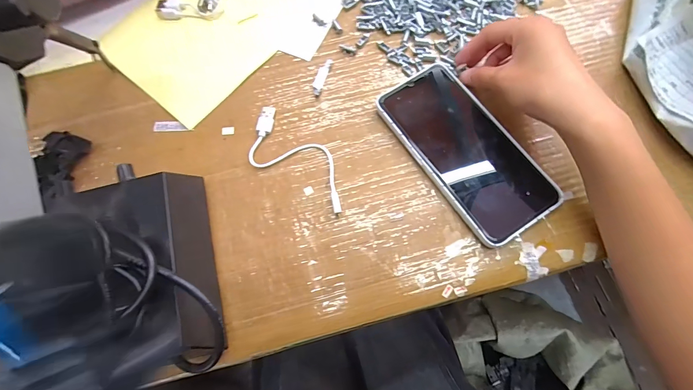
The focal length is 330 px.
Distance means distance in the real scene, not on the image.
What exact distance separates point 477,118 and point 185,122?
26.8cm

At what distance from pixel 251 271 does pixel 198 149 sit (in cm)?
12.6

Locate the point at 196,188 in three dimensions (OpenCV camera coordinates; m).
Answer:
(-0.122, -0.005, 0.267)

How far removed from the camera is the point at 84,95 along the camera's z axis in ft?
1.070

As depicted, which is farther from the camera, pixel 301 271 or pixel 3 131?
pixel 301 271

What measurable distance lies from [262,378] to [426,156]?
0.332 m

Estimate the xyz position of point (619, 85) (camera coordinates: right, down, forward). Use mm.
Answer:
(254, -102, 305)

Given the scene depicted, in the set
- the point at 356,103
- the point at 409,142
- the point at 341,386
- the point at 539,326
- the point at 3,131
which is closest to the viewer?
the point at 3,131

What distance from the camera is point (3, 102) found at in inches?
6.65

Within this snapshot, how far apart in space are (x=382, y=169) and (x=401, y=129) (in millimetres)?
39

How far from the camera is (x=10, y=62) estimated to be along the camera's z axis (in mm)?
184

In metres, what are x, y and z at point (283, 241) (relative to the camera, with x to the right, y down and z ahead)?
(-0.053, 0.039, 0.272)

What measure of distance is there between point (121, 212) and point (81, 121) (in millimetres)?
160

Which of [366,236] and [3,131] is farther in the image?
[366,236]

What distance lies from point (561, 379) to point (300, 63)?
77.2 cm

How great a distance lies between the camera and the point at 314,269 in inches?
10.37

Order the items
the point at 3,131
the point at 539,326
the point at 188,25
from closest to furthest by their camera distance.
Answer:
1. the point at 3,131
2. the point at 188,25
3. the point at 539,326

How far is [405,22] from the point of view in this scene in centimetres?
33.3

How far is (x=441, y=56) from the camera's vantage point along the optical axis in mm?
323

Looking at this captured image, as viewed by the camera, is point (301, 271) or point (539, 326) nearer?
point (301, 271)

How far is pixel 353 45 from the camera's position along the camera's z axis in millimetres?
333

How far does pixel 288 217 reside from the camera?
27.8 cm

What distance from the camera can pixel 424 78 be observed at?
0.996 feet
